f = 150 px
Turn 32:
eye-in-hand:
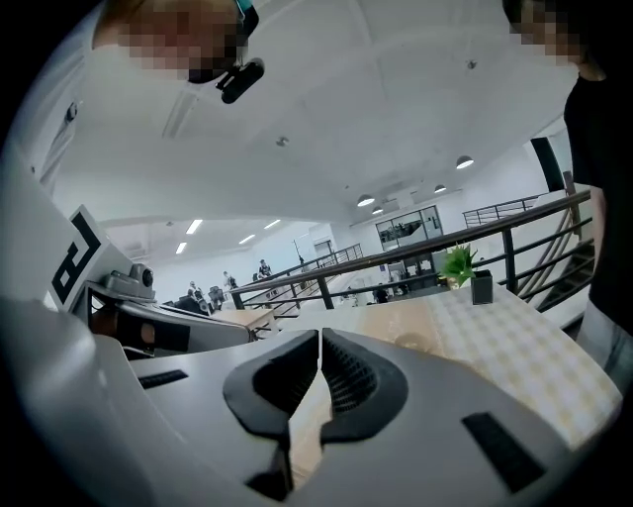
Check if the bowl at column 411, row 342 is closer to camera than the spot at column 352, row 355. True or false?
false

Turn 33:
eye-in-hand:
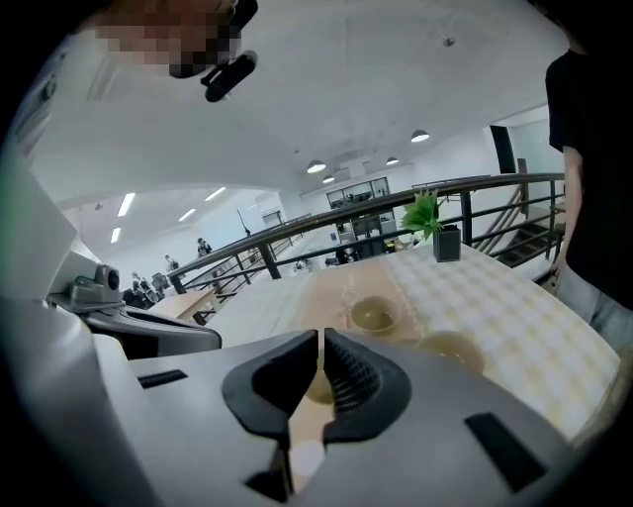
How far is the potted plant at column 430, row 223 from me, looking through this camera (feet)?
Estimated at 1.3 ft.

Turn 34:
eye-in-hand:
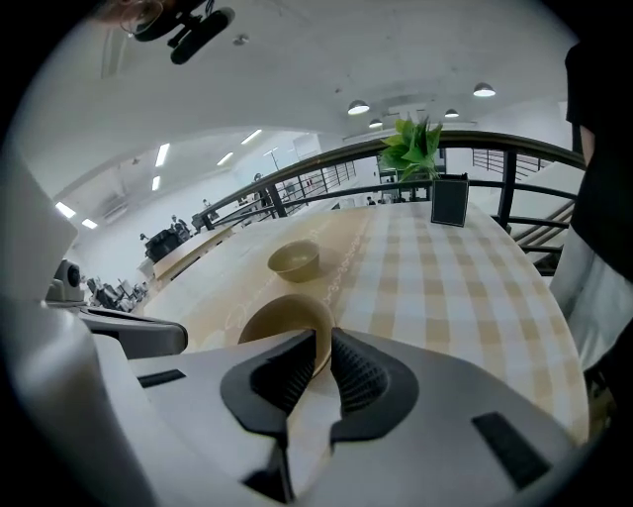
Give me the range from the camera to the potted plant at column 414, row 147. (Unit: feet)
Maybe 0.8 ft.

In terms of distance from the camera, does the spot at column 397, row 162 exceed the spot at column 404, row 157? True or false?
true

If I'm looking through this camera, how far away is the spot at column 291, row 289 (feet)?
It's about 0.9 ft away.

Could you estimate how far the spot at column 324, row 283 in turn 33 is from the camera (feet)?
I'd estimate 2.0 ft.

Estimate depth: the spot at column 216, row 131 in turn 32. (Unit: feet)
It's 4.3 ft away.

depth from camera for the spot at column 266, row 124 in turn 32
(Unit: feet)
Its depth is about 5.1 ft.

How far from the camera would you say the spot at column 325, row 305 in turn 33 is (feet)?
About 1.5 ft from the camera.

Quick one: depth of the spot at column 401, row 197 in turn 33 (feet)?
The depth is 2.4 ft.

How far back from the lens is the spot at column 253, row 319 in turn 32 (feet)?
Roughly 3.9 ft.

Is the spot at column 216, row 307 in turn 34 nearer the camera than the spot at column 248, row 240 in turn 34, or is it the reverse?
The spot at column 216, row 307 in turn 34 sits closer.

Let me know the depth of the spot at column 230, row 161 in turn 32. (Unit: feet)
Close to 5.7 ft.

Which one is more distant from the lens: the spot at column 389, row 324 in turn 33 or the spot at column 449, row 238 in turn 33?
My answer is the spot at column 449, row 238 in turn 33.

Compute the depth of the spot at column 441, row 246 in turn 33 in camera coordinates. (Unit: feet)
I'd estimate 1.5 ft.

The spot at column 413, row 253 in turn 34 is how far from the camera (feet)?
It's 0.9 ft away.

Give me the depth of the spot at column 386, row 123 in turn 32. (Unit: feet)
Depth: 6.3 ft.

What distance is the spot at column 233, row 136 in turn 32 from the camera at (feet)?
That's 4.9 ft.

